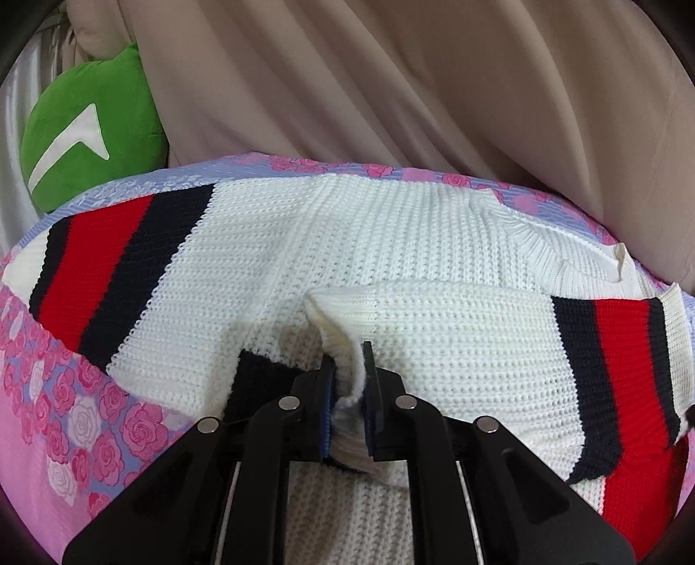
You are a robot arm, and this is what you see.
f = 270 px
> Is it the case that point 547,269 is closer to the camera than point 244,143?
yes
> Find which of point 405,378 and point 218,423 lies farther from the camera.
point 405,378
> is point 346,204 behind point 175,103 depth-wise
no
> What's the distance between point 244,143 and point 547,269? No need to be exact. Don't use digits.
thirty-seven centimetres
> what is distance between point 346,204 and point 175,103
No need to be exact. Don't use digits.
thirty-three centimetres
